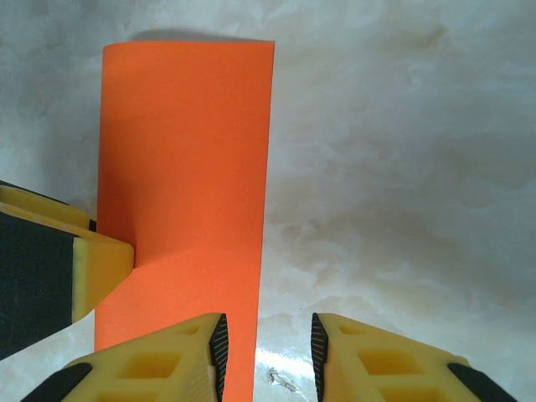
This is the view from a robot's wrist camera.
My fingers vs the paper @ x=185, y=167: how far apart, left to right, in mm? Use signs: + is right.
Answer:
-40
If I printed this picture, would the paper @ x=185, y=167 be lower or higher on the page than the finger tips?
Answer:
higher
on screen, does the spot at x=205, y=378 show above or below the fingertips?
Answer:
below
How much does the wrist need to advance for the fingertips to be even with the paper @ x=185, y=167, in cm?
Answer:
8
